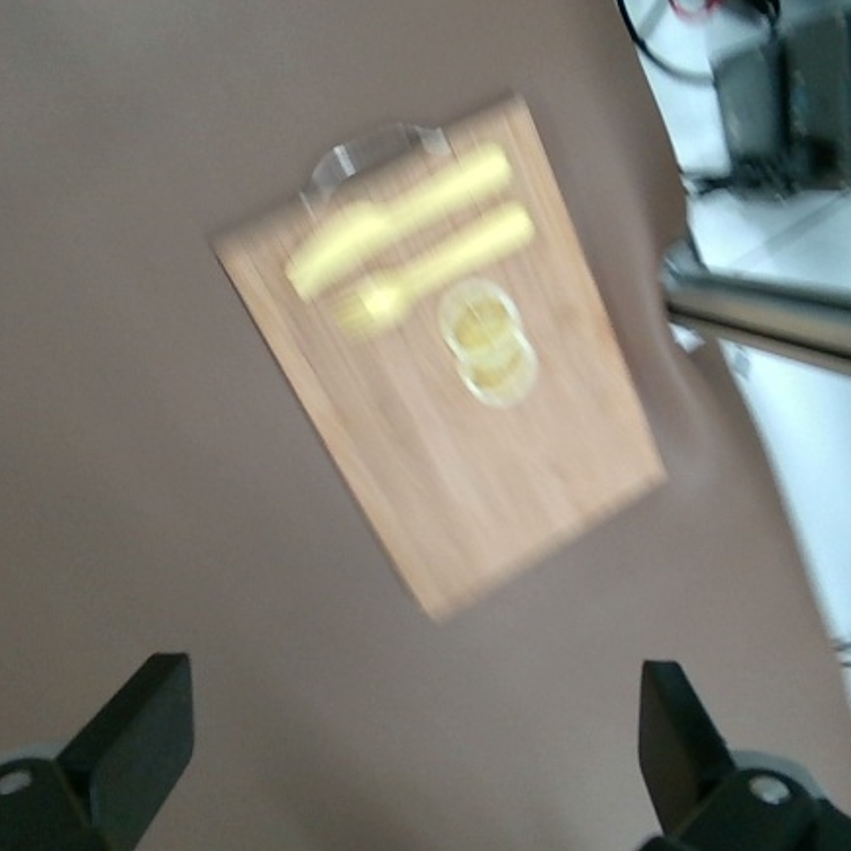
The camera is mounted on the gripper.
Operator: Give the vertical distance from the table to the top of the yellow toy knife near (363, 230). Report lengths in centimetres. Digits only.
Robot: 1.6
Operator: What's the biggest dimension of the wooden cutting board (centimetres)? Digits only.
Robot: 33.9
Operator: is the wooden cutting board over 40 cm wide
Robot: no
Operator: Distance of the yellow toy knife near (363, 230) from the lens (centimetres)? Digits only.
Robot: 51.9
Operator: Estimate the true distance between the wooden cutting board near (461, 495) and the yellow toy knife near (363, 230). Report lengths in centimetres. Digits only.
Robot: 22.0
